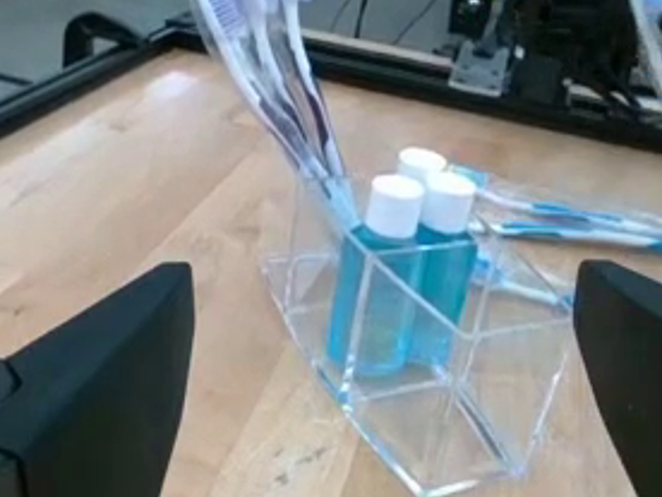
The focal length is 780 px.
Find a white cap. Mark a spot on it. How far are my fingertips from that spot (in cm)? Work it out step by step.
Where the fingertips would meet: at (381, 288), depth: about 11.0 cm
White cap: at (394, 200), depth: about 33.6 cm
Ahead = object depth - fingertip depth = 33.6 - 11.0 = 22.6 cm
Right of the fingertips: about 2.7 cm
Down from the fingertips: about 0.2 cm
Distance = sqrt(ahead^2 + right^2 + down^2) = sqrt(22.6^2 + 2.7^2 + 0.2^2) = 22.8 cm
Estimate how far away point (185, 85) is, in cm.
66.5
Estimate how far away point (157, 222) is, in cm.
46.3
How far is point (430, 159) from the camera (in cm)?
35.8
